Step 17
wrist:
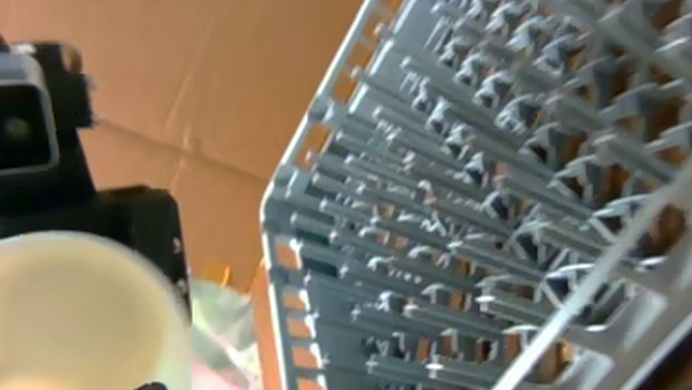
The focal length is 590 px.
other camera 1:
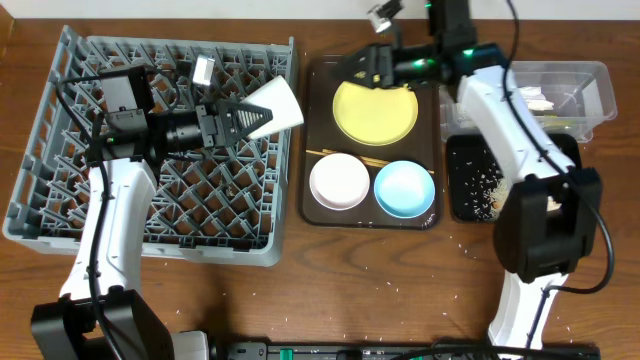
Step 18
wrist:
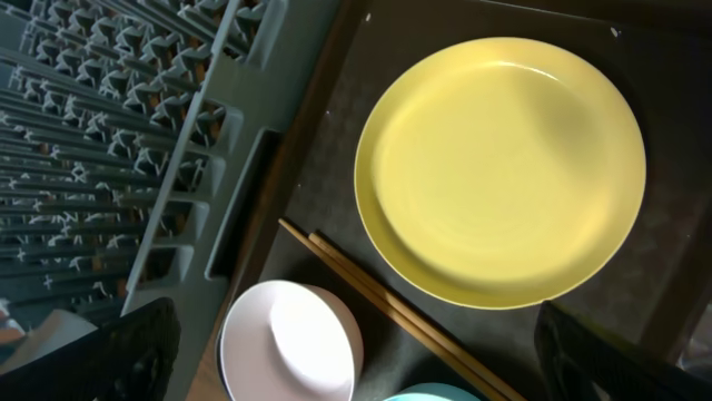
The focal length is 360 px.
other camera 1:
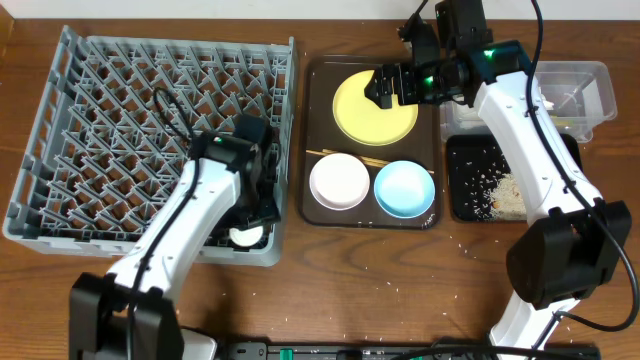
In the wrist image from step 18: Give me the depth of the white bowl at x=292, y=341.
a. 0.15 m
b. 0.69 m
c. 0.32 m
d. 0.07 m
c. 0.32 m
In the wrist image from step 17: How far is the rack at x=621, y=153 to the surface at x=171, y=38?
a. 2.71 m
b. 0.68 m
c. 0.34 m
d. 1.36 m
b. 0.68 m
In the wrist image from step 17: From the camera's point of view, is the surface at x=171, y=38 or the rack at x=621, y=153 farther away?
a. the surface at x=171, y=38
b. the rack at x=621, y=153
a. the surface at x=171, y=38
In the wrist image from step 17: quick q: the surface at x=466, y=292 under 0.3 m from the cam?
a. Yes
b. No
b. No
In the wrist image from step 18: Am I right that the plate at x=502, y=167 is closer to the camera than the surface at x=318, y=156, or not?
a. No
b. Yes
b. Yes
